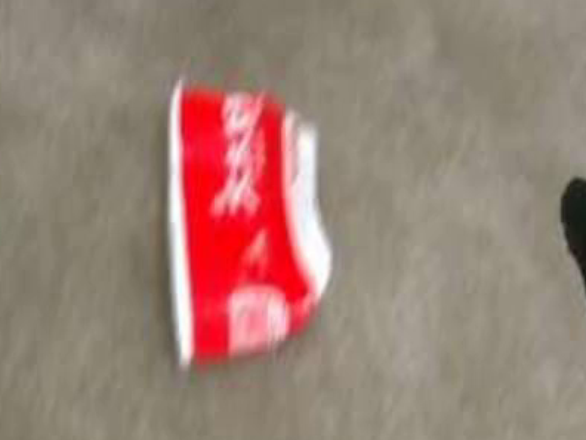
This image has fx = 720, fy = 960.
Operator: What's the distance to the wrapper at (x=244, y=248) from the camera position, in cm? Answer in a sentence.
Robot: The distance from the camera to the wrapper at (x=244, y=248) is 50.3 centimetres.
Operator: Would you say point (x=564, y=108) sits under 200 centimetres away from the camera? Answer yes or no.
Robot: Yes.
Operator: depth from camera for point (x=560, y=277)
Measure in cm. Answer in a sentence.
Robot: Point (x=560, y=277) sits 65.9 centimetres from the camera.
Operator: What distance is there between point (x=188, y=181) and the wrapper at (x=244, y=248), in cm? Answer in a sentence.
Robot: The distance from point (x=188, y=181) to the wrapper at (x=244, y=248) is 5.5 centimetres.
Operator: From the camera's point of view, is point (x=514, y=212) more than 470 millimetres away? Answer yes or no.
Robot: Yes.
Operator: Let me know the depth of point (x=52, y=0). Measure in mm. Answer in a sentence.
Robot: The distance between the lens and point (x=52, y=0) is 603 millimetres.
